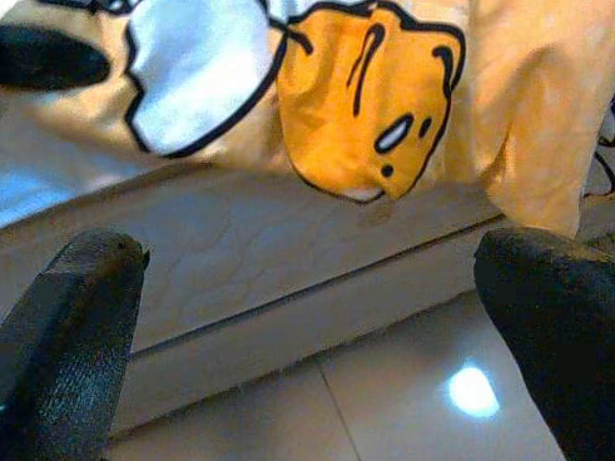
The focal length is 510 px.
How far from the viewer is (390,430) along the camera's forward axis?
732mm

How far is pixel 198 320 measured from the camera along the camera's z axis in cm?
48.3

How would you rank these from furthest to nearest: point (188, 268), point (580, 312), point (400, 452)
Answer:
point (400, 452) > point (188, 268) > point (580, 312)

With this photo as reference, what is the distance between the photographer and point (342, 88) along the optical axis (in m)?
0.290

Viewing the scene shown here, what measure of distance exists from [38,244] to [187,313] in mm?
182

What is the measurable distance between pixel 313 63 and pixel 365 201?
89mm

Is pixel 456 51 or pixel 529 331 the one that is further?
pixel 456 51

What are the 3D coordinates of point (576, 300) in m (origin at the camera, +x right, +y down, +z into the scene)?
(0.038, 0.010, 0.076)

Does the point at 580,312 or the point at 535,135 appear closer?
the point at 580,312

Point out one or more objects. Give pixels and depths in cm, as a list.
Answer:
- mattress [252,266]: 43.2 cm

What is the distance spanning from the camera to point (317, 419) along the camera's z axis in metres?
0.732

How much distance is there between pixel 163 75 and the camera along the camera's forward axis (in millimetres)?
276

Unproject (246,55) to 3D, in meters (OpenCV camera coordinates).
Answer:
(-0.035, -0.099, 0.282)

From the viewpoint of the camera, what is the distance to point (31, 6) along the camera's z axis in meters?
0.250

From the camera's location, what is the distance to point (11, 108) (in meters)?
0.262

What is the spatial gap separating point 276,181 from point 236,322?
0.222 meters

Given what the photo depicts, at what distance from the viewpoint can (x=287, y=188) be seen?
0.366 m

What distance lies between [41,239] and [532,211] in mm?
330
